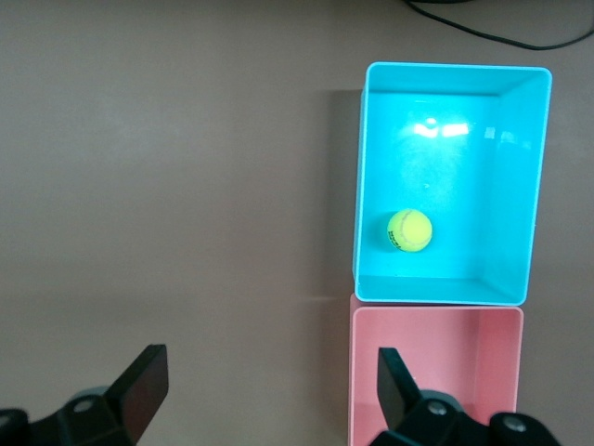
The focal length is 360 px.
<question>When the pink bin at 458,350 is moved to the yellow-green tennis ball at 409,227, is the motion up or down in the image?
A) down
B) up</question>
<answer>B</answer>
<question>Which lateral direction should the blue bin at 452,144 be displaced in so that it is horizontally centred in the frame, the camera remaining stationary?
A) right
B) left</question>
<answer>B</answer>
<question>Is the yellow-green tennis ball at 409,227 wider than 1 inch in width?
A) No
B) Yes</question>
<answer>B</answer>
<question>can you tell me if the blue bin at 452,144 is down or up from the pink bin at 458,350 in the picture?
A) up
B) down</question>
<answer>A</answer>
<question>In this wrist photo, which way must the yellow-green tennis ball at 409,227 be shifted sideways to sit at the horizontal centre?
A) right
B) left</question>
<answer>B</answer>
